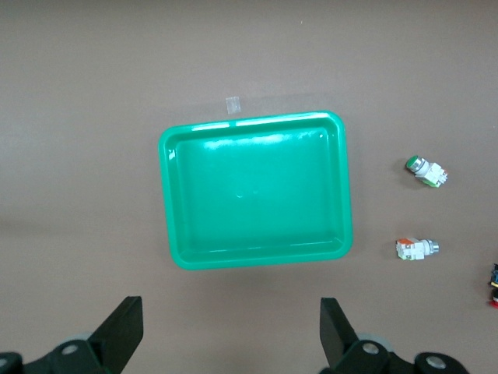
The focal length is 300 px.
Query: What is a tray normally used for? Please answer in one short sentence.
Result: A tray is normally used for holding or carrying items.
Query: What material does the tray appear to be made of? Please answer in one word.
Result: Plastic
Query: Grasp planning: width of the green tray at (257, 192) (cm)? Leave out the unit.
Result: 33.0
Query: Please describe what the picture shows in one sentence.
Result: The picture shows an empty green tray on a plain brownish surface, with a few small objects to its right and two black gripper fingers at the bottom edge.
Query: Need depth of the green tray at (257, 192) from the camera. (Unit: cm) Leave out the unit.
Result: 56.5
